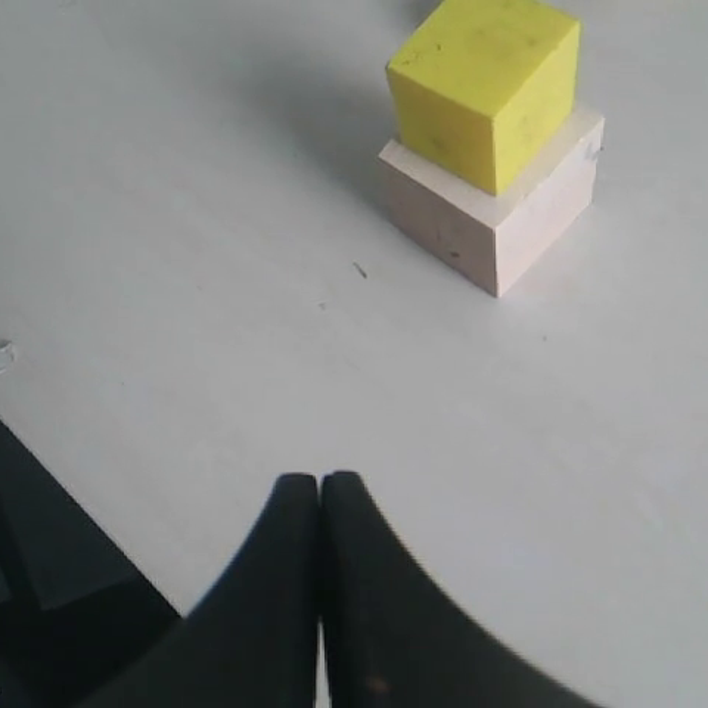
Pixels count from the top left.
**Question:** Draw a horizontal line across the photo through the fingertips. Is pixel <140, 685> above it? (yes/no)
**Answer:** no

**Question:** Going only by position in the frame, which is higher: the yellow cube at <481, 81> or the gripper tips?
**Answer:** the yellow cube at <481, 81>

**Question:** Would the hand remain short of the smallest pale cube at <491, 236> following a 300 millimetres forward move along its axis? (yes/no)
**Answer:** no

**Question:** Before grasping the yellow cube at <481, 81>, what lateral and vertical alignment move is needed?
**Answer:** 73 millimetres to the right, 62 millimetres up

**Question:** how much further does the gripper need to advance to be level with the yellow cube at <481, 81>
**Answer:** roughly 225 millimetres

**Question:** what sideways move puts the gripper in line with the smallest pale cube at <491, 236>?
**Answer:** 90 millimetres to the right

